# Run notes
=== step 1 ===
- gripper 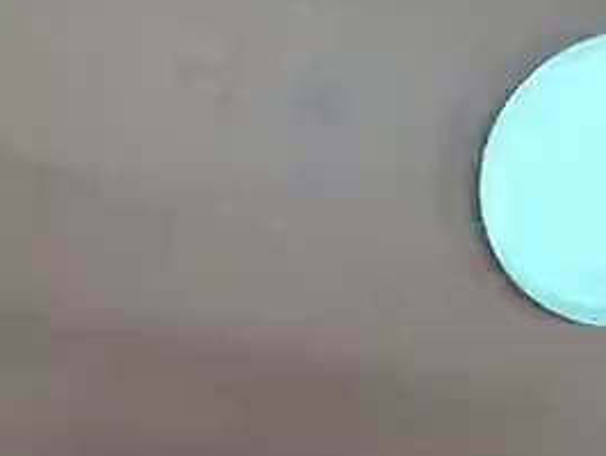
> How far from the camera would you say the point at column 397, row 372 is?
0.603 meters
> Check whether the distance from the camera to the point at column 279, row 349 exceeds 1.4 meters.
no
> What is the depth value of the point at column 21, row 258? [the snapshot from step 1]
0.582 meters
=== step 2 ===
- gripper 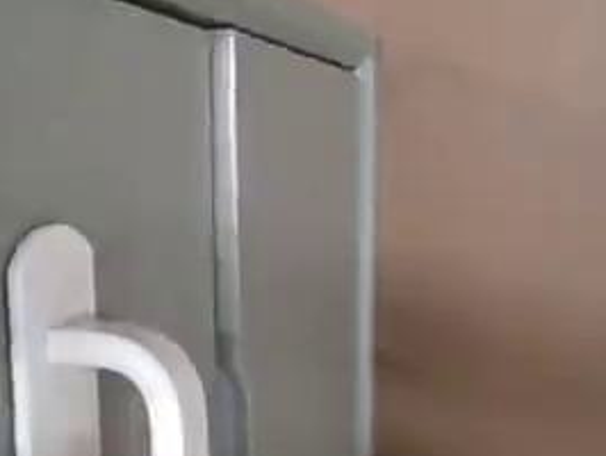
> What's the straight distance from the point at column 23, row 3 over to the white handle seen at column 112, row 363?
0.074 meters
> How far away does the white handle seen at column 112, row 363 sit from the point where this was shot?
0.172 meters
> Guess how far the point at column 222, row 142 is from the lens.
0.264 meters
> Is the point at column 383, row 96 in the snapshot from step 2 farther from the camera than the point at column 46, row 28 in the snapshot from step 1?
no
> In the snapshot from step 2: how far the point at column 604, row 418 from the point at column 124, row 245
0.264 meters
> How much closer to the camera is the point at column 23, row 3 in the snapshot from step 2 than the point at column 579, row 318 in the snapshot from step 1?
0.422 meters
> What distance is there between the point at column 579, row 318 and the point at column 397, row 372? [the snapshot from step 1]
0.121 meters
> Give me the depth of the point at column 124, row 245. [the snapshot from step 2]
0.210 meters
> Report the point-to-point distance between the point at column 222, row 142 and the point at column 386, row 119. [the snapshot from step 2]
0.165 meters
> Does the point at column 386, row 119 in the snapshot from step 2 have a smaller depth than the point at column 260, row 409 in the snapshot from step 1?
yes
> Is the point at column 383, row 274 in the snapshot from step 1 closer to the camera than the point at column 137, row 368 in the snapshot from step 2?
no
